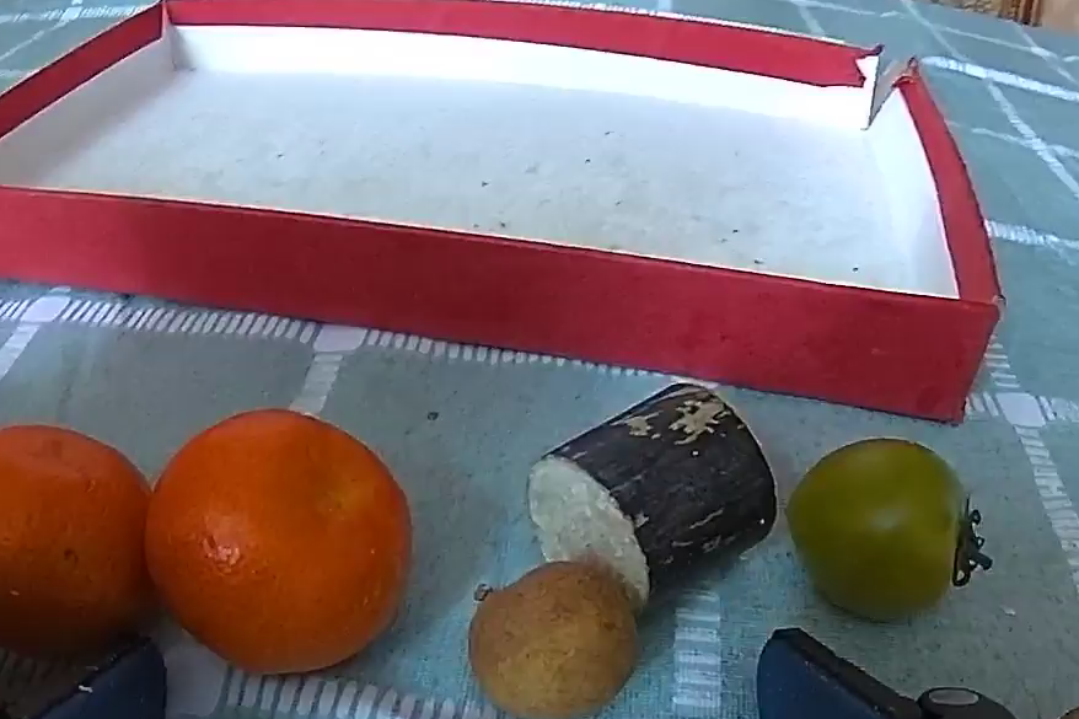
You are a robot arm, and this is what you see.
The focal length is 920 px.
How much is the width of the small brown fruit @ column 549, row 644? Around 0.026 m
